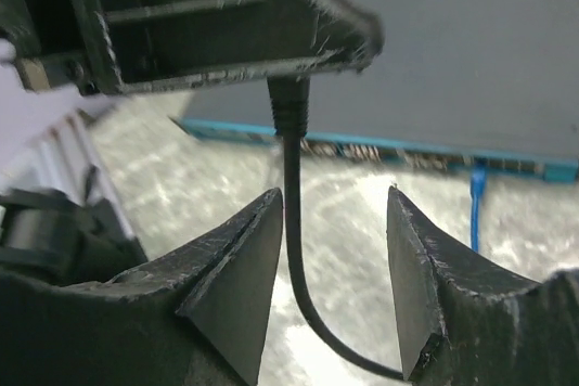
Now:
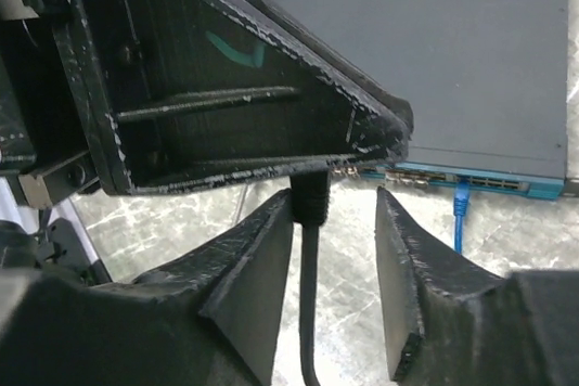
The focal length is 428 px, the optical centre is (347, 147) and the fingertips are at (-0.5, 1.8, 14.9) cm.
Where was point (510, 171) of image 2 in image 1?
[525, 151]
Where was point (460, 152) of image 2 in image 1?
[476, 134]
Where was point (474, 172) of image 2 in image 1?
[490, 153]
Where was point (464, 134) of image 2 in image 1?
[481, 118]
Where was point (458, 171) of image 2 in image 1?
[474, 152]
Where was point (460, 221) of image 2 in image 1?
[476, 203]
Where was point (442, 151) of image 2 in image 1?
[458, 133]
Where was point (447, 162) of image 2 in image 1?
[463, 142]
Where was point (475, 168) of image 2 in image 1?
[491, 148]
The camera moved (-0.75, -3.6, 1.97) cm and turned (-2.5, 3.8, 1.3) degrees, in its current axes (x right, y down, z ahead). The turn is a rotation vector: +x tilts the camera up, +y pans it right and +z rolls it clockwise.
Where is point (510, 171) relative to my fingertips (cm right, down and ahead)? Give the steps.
Same point in image 1: (525, 151)
Lens distortion: small
With the camera's turn undone = (525, 151) rotated by (2.5, -3.8, -1.3) degrees = (493, 129)
Shift in y = 129 - 171 = -42 px
Pixels from centre = 129 - 147 = -18 px
Depth = (focal length · move down - pixels from centre · move ahead) / shift = (428 · (-3.6) - (-18) · 1.97) / (-42) = (-1540.8 - (-35.46)) / (-42) = -1505.34 / (-42) = 35.8 cm
Right of the camera = (x - centre x) · depth / focal length = (510 - 347) · 35.8 / 428 = 13.6 cm
Down from the camera = (y - centre y) · depth / focal length = (171 - 147) · 35.8 / 428 = 2.0 cm
Offset = (right, down, depth) - fingertips = (13.6, 2.0, 35.8) - (-0.5, 1.8, 14.9) = (14.1, 0.2, 20.9) cm
Between the fingers? no
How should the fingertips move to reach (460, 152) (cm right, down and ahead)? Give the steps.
Same point in image 1: (476, 134)
Lens distortion: small
With the camera's turn undone = (476, 134) rotated by (2.5, -3.8, -1.3) degrees = (445, 113)
Shift in y = 113 - 152 = -39 px
Pixels from centre = 113 - 147 = -34 px
Depth = (focal length · move down - pixels from centre · move ahead) / shift = (428 · (-3.6) - (-34) · 1.97) / (-39) = (-1540.8 - (-66.98)) / (-39) = -1473.82 / (-39) = 37.8 cm
Right of the camera = (x - centre x) · depth / focal length = (460 - 347) · 37.8 / 428 = 10.0 cm
Down from the camera = (y - centre y) · depth / focal length = (152 - 147) · 37.8 / 428 = 0.4 cm
Offset = (right, down, depth) - fingertips = (10.0, 0.4, 37.8) - (-0.5, 1.8, 14.9) = (10.5, -1.4, 22.9) cm
Between the fingers? no
